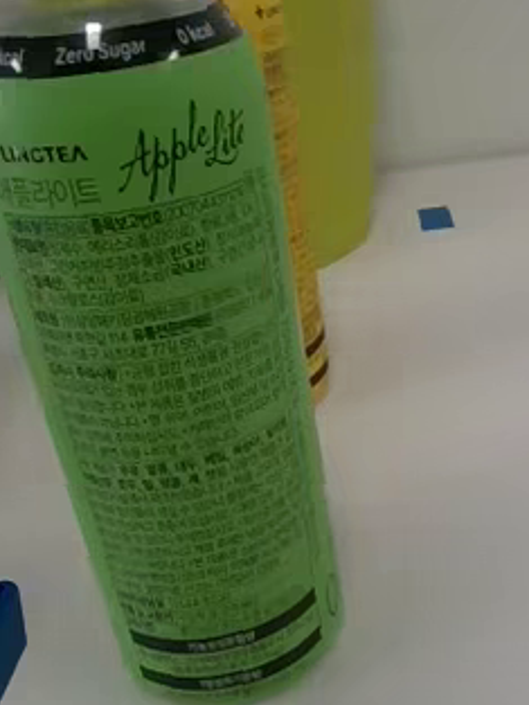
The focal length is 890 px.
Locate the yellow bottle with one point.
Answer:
[271,43]

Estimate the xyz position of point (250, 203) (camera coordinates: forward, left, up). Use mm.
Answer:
(177, 2, 30)

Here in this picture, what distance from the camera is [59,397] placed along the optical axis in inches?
7.52

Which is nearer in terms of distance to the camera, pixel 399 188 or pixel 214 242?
pixel 214 242

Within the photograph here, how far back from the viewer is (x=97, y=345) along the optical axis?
0.586 ft

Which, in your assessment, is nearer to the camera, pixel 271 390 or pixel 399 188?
pixel 271 390

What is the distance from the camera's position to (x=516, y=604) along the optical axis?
24.5 centimetres

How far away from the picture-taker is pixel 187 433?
0.19 m

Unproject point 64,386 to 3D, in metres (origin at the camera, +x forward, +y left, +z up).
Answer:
(0.188, 0.041, -0.007)

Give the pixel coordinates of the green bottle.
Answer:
(149, 275)

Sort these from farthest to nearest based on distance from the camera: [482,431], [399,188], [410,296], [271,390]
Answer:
[399,188] → [410,296] → [482,431] → [271,390]

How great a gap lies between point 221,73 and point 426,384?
0.21m

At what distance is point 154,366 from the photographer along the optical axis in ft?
0.59

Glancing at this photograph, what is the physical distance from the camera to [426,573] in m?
0.26

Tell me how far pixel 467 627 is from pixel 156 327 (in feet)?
0.43

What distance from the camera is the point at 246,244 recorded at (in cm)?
17.8

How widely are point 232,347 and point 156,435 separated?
0.03m

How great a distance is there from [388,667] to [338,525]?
6.2cm

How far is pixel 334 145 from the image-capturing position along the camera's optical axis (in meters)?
0.45
